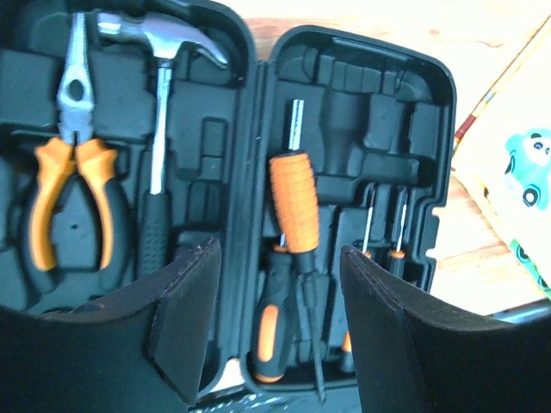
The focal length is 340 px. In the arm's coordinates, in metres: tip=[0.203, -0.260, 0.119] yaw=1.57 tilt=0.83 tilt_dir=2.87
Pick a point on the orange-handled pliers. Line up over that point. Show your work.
Orange-handled pliers: at (77, 151)
Going straight down, the gripper lands at: (248, 228)
Gap right in the image ≈ -0.100 m
Gap up in the image ≈ 0.047 m
Image right, in the arm's axes = (cos(yaw), sin(yaw)) = (cos(1.57), sin(1.57)) = (0.001, 1.000)
Image up, in the arm's axes = (-sin(yaw), cos(yaw)) = (-1.000, 0.001)
Move = gap right · image right + gap up · image up = -0.100 · (0.001, 1.000) + 0.047 · (-1.000, 0.001) = (-0.047, -0.100) m
New position = tip + move = (0.203, -0.260) + (-0.047, -0.100) = (0.156, -0.360) m
Distance to move = √((-0.047)² + (-0.100)²) = 0.110 m
Lined up before the move (within 0.02 m)? 0.110 ≥ 0.02, so no
